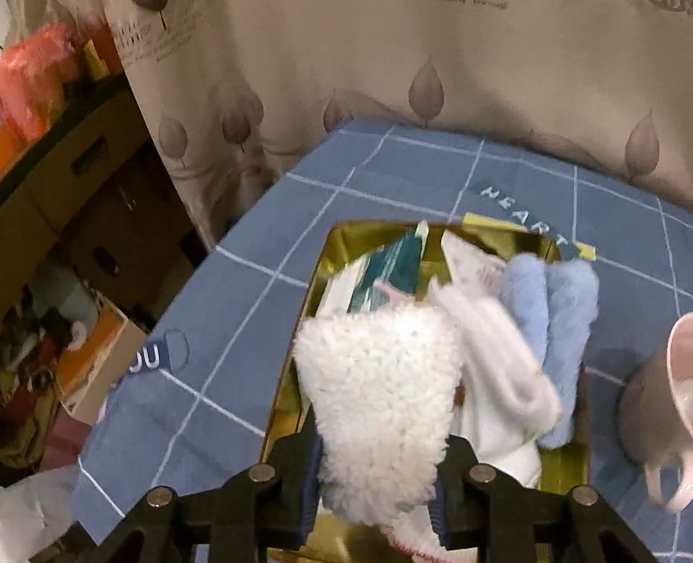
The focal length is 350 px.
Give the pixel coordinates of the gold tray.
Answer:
(293, 377)

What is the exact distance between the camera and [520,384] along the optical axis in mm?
114

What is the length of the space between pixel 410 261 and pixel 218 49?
51.0cm

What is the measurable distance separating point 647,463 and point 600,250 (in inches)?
8.10

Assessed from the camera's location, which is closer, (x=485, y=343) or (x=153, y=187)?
(x=485, y=343)

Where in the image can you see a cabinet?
(41,243)

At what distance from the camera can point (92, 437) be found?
22.4 centimetres

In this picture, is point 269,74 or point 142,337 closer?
point 269,74

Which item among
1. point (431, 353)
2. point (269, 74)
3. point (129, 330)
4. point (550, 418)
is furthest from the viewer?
point (129, 330)

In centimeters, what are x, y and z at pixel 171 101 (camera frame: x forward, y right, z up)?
(43.6, -27.6, 28.8)

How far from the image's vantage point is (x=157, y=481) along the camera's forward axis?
19.9 cm

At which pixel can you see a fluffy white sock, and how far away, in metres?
(380, 400), 0.088 metres

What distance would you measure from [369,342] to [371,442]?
0.028 metres

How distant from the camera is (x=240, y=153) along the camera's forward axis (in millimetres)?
633

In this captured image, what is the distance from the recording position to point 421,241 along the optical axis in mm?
225

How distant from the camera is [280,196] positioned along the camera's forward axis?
365 millimetres

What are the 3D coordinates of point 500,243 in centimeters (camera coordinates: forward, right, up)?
(24.4, 11.7, 3.1)

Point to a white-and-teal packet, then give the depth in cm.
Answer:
(377, 277), 20.3 cm

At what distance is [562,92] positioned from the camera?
28.8 cm

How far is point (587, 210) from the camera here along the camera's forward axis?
29.9cm

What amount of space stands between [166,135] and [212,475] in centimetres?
49.8
